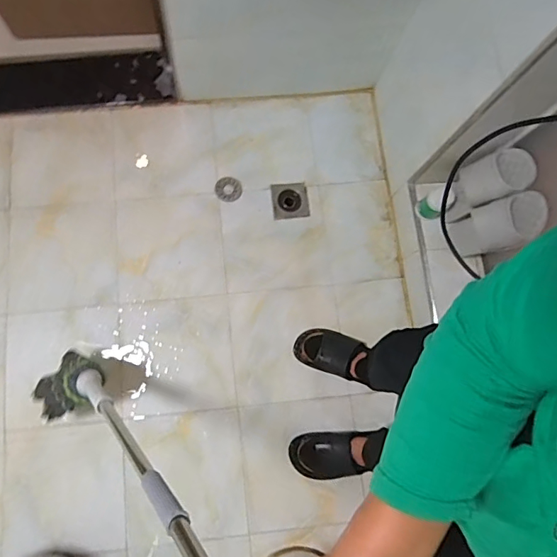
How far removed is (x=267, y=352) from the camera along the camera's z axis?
125.2 centimetres

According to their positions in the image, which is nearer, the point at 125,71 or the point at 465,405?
the point at 465,405

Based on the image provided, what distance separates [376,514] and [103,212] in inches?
44.06

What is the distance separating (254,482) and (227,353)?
1.070 ft

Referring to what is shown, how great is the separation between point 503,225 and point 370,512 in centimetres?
79.4

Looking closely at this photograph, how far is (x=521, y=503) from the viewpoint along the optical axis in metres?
0.358

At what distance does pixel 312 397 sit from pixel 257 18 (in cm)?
96.7

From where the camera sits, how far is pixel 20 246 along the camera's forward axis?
4.075 feet

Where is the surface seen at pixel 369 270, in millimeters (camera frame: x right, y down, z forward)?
(251, -26, 1327)

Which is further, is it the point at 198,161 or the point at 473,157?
the point at 198,161

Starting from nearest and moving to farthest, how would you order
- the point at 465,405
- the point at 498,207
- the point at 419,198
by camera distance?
the point at 465,405
the point at 498,207
the point at 419,198

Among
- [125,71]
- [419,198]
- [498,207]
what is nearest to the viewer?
[498,207]

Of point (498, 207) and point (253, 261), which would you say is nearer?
point (498, 207)

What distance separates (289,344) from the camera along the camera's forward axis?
126.0cm

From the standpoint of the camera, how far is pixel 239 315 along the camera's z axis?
1268 millimetres

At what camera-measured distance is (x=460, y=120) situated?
37.63 inches

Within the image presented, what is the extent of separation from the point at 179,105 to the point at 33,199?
1.643 feet

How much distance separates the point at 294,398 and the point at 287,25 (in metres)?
0.956

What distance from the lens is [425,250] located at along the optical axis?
1.214m

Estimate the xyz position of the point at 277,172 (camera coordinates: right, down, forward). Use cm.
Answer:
(-0.5, -31.4, 136.2)

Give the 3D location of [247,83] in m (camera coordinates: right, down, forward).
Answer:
(-0.090, -0.567, 1.314)

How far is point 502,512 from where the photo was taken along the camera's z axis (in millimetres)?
380

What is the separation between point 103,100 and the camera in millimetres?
1334
